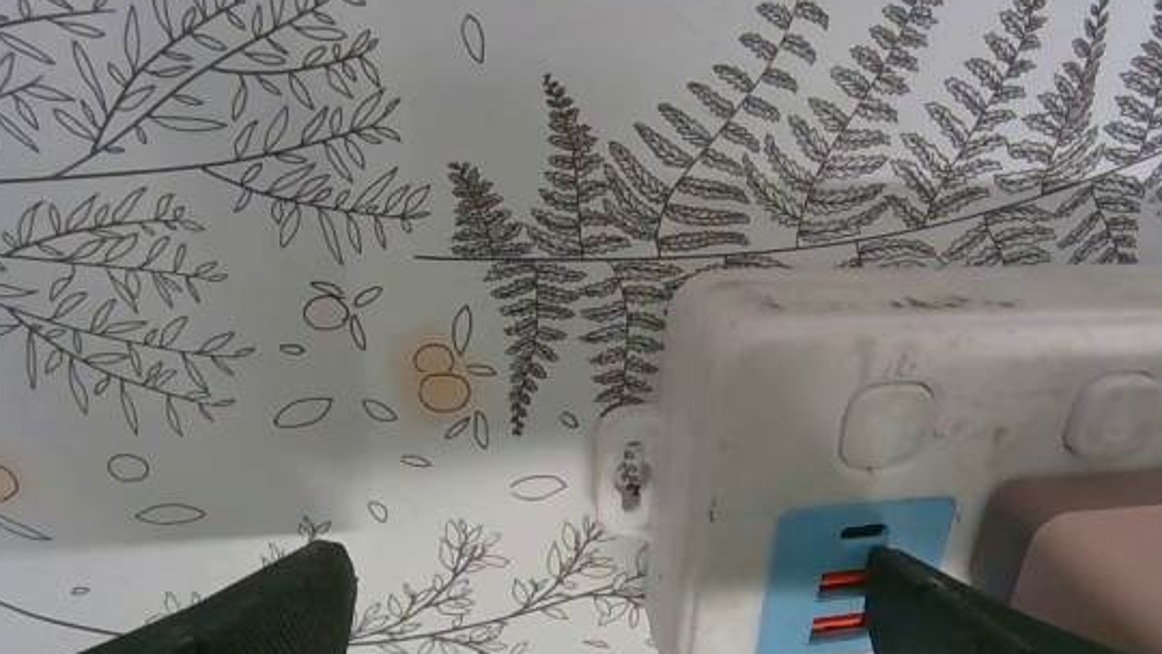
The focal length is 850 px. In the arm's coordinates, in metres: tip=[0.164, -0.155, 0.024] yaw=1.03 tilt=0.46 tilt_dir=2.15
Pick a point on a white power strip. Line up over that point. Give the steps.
White power strip: at (838, 388)
Where the gripper would land: (584, 505)
Error right in the image ≈ 0.034 m
Error up in the image ≈ 0.034 m
Image right, in the arm's axes = (cos(yaw), sin(yaw)) = (cos(1.03), sin(1.03)) = (0.515, 0.857)
Image up, in the arm's axes = (-sin(yaw), cos(yaw)) = (-0.857, 0.515)
Move = error right * image right + error up * image up = 0.034 * (0.515, 0.857) + 0.034 * (-0.857, 0.515) = (-0.012, 0.047) m
New position = tip + move = (0.164, -0.155) + (-0.012, 0.047) = (0.152, -0.108) m
Distance to move = sqrt((-0.012)^2 + 0.047^2) = 0.049 m
Lined up already (within 0.02 m)? 0.049 >= 0.02, so no
